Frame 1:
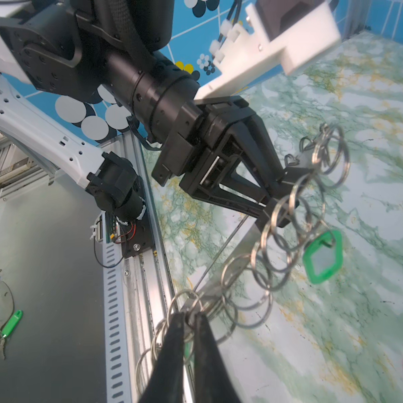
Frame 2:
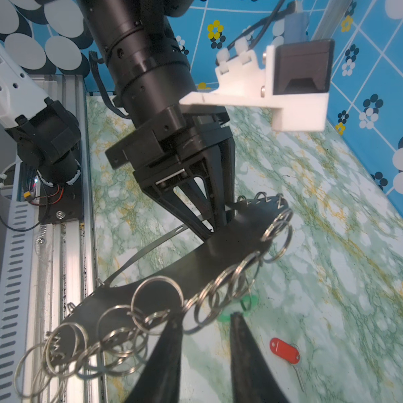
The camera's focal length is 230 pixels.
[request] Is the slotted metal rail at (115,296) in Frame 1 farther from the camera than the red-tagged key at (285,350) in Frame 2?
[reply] Yes
